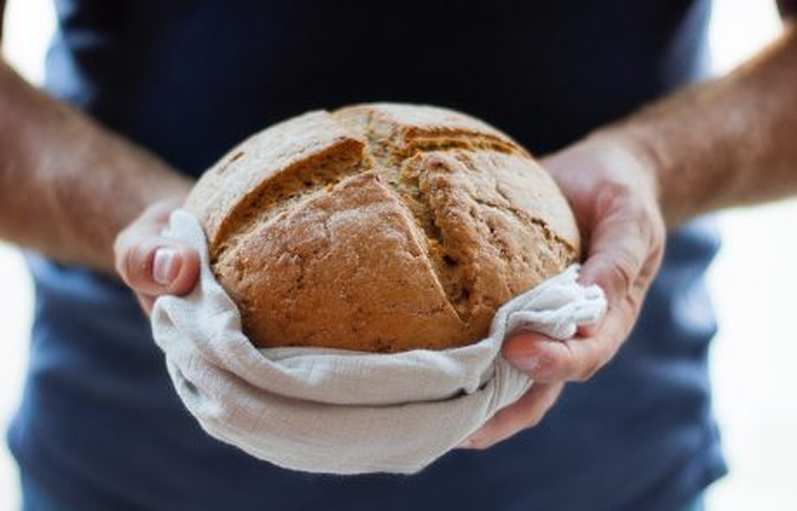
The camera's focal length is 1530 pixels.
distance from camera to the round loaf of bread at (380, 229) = 790 mm
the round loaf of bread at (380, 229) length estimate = 195 mm
